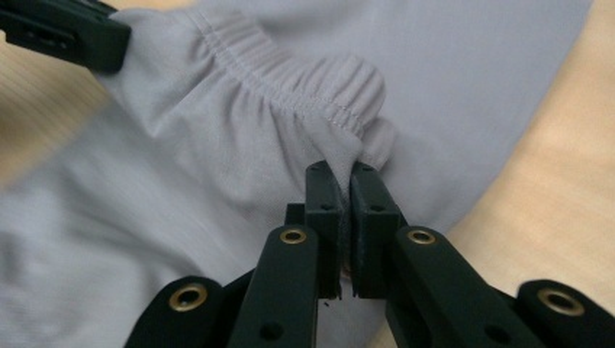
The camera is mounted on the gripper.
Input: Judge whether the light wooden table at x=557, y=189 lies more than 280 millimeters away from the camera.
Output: no
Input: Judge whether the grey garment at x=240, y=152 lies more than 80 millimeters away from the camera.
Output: yes
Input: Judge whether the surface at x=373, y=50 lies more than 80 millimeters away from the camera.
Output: yes
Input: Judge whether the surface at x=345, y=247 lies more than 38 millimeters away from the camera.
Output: yes
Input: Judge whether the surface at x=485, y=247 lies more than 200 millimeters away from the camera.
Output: no
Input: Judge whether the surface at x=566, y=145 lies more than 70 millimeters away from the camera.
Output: yes
